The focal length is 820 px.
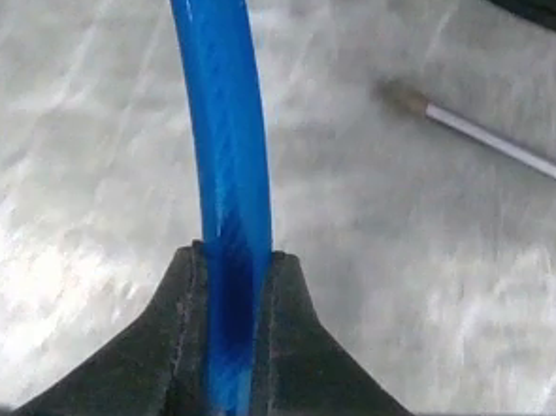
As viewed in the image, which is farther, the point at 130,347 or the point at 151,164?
the point at 151,164

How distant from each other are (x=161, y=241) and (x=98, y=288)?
0.77 inches

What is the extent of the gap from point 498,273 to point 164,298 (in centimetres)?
9.3

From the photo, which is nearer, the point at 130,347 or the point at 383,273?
the point at 130,347

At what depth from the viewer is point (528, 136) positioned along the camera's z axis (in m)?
0.172

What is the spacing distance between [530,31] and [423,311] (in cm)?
6.6

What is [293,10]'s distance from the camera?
16.8cm

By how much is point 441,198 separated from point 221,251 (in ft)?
0.211

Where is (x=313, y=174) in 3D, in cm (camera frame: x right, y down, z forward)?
(0.8, -0.8, 17.9)

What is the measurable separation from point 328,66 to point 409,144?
0.95 inches

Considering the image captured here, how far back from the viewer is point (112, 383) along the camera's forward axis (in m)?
0.085

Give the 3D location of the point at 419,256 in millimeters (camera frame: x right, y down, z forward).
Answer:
(31, 11, 183)

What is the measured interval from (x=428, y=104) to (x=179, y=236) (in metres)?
0.063

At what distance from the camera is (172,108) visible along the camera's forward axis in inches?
6.93

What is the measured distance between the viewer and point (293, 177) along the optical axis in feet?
0.588

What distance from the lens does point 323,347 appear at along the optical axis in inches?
3.85

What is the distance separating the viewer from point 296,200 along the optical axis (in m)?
0.181

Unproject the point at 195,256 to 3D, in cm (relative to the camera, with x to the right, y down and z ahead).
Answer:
(-1.4, 0.8, 13.5)

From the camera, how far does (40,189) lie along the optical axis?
0.604 ft

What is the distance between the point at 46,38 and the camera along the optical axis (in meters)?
0.173

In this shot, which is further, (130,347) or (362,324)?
(362,324)
